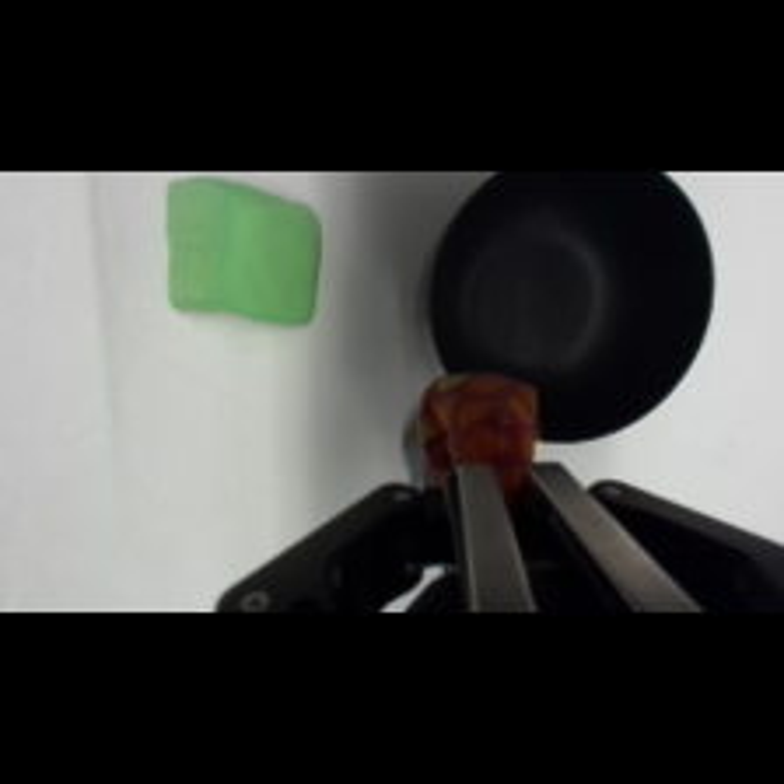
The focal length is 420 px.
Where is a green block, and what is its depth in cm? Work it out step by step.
Position in the image: (253, 253)
Edges: (169, 240), (315, 260)
Apparent size = sqrt((315 - 169)^2 + (260 - 240)^2) = 147 px
Physical size: about 9.4 cm
Distance from the camera = focal length * physical size / apparent size = 420 * 9.4 / 147 = 26.9 cm
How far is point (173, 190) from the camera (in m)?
0.269
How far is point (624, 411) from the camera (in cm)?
27.9
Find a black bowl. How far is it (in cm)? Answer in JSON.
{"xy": [593, 288], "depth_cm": 31.0}
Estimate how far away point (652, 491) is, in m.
0.355
